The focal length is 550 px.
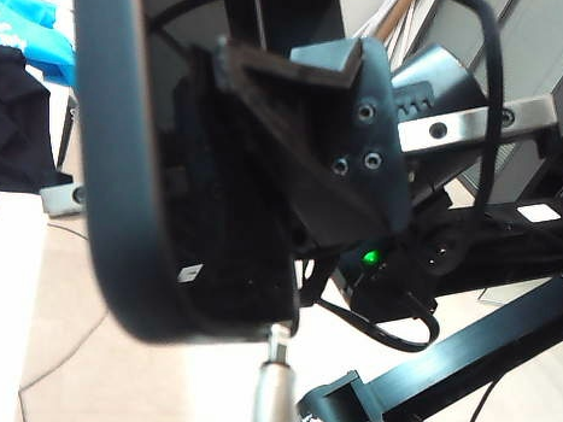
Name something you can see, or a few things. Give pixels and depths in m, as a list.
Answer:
- phone (124,179): 0.070 m

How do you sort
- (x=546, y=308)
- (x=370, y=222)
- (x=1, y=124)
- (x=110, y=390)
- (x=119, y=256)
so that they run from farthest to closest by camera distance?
(x=110, y=390), (x=1, y=124), (x=546, y=308), (x=370, y=222), (x=119, y=256)

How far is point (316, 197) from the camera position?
0.469ft

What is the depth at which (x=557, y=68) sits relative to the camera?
3003mm

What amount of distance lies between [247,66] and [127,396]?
1.401m

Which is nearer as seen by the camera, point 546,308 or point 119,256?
point 119,256

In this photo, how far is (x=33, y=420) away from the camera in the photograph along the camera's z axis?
1237 mm

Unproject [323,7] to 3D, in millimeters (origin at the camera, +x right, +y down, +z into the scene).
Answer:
(16, -74, 204)

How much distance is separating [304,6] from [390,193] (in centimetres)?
8.3

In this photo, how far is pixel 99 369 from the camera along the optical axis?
141.3 centimetres

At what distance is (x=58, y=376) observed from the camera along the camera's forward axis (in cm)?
135.3

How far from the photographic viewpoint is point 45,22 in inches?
41.93

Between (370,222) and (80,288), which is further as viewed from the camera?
(80,288)

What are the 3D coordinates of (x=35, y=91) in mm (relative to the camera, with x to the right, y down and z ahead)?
(-305, -149, 721)

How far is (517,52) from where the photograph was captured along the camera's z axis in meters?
3.230

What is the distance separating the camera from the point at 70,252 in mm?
1737

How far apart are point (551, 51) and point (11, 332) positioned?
10.656 feet

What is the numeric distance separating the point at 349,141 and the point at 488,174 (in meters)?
0.055
